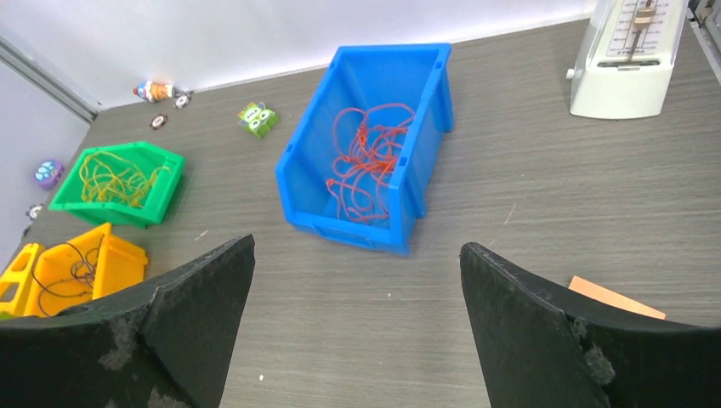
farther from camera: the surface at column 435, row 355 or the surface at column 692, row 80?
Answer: The surface at column 692, row 80 lies farther out.
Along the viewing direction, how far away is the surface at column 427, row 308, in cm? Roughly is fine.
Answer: Its depth is about 40 cm.
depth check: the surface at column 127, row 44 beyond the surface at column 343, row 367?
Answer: yes
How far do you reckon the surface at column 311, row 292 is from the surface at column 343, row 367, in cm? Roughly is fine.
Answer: 10 cm or so.
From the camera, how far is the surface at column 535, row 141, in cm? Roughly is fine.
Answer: Depth: 46 cm.
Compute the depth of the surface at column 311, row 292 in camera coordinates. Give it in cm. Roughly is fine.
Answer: 45 cm, roughly.
